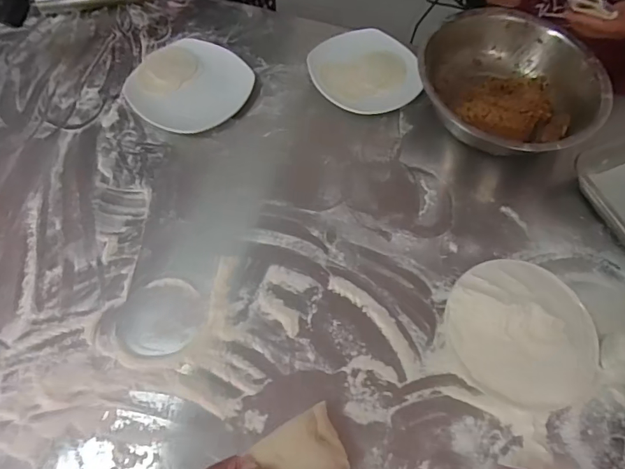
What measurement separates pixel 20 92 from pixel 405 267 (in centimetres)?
67.1

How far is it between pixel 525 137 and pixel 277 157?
37.0cm

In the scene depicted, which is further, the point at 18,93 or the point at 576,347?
the point at 18,93

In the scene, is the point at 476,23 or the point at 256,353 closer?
the point at 256,353

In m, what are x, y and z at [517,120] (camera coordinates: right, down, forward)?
(0.299, -0.167, 0.642)

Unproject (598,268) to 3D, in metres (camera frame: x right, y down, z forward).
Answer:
(0.407, 0.048, 0.620)

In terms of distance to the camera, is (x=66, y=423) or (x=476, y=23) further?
(x=476, y=23)

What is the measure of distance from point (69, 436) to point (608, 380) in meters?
0.63

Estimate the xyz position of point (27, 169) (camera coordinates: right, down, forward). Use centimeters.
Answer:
(-41.4, -9.4, 66.8)

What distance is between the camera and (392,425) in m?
0.51

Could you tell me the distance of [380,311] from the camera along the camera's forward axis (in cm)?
57.4

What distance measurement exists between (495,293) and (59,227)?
577 millimetres

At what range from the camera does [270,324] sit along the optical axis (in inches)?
22.04

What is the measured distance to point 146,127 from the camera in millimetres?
710

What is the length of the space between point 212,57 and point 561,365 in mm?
681

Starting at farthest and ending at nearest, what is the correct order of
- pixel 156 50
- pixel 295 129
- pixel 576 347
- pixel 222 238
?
1. pixel 156 50
2. pixel 295 129
3. pixel 222 238
4. pixel 576 347

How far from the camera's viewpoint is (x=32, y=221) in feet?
2.06

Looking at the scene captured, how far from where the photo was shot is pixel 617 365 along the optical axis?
20.45 inches

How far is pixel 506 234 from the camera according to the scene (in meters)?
0.63

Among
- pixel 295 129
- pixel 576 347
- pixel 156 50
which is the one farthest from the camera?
pixel 156 50

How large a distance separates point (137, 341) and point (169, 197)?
209 millimetres

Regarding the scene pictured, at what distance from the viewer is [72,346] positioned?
54.9cm

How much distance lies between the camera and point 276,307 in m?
0.57
